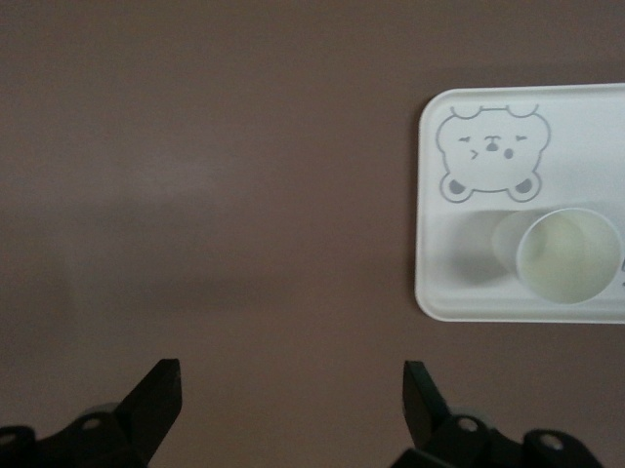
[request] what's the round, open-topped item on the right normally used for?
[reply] holding drinks
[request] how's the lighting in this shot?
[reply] It's fairly dim, with a faint soft reflection on the brown surface.
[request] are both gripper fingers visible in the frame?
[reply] Yes, both black fingers show at the bottom edge.
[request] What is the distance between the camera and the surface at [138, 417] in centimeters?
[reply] About 11.7 cm.
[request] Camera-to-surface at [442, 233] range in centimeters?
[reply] About 37.1 cm.
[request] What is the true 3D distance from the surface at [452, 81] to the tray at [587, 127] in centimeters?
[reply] About 13.0 cm.
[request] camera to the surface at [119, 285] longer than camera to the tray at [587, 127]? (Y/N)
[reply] Y.
